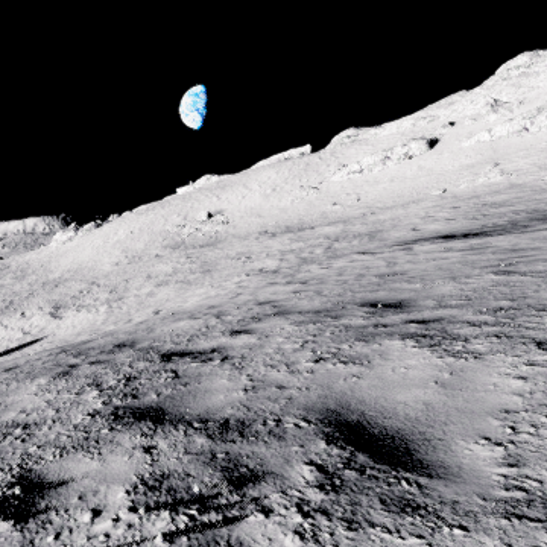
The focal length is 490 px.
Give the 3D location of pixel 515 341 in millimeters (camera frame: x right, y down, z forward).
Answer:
(1869, 534, 4116)

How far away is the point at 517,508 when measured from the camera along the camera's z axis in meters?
2.03

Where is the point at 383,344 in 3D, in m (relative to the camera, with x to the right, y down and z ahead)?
(0.98, 0.65, 4.64)

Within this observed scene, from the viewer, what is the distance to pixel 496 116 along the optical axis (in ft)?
191

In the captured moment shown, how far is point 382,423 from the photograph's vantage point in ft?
9.76

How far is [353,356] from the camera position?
14.4 feet

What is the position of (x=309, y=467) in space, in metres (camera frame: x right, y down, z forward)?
(0.17, 0.99, 2.53)

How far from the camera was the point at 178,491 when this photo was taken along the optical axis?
2.42 meters

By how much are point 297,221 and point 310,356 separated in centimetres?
5137

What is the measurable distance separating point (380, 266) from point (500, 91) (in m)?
61.5

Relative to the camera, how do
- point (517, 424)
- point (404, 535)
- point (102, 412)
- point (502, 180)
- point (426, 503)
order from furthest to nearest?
point (502, 180), point (102, 412), point (517, 424), point (426, 503), point (404, 535)

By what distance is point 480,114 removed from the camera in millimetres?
62993

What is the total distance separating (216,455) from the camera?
110 inches

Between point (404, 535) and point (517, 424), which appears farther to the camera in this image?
point (517, 424)

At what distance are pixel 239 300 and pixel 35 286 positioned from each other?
51.3 meters

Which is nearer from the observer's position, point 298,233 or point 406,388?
point 406,388

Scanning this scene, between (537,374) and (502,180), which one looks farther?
(502,180)

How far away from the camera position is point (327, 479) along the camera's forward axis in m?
2.39

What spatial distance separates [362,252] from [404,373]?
1736 centimetres

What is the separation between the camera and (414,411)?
308 cm

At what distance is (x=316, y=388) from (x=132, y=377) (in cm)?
217

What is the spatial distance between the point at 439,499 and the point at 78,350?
707cm

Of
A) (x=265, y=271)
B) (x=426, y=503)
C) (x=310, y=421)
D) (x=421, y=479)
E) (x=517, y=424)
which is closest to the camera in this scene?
(x=426, y=503)
